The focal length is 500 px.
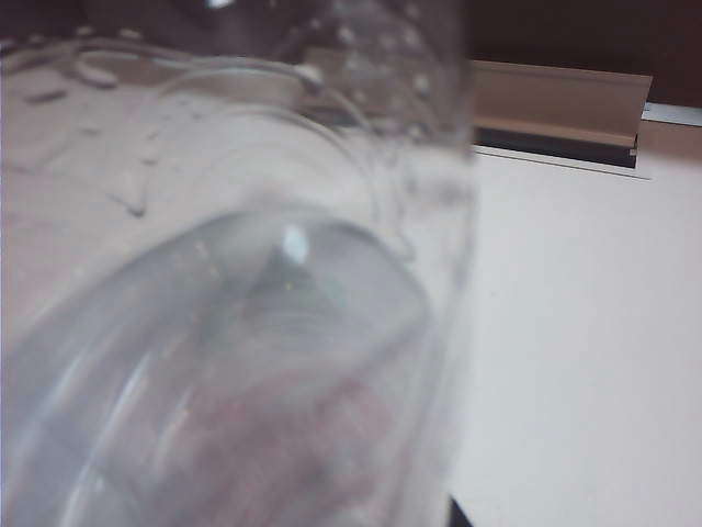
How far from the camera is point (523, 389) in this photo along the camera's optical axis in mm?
228

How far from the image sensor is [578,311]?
273 millimetres

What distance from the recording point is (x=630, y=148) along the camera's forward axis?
18.30 inches

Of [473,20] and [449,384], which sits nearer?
[449,384]

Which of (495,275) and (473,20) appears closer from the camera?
(495,275)

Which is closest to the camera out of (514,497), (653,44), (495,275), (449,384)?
(514,497)

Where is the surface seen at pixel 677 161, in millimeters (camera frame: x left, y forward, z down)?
(-280, 438, -87)

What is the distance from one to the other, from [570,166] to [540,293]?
0.642ft

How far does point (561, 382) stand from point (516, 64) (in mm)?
385

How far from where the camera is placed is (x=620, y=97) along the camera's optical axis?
484mm

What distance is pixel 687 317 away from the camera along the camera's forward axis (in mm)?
267

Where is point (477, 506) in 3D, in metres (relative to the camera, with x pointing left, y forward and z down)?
(-0.044, 0.182, 0.089)

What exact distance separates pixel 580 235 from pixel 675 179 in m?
0.137

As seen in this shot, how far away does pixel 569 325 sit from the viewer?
264mm

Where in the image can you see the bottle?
(242,329)

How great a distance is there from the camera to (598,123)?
50.3 centimetres

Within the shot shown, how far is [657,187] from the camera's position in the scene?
1.303ft

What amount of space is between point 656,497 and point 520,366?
75 mm
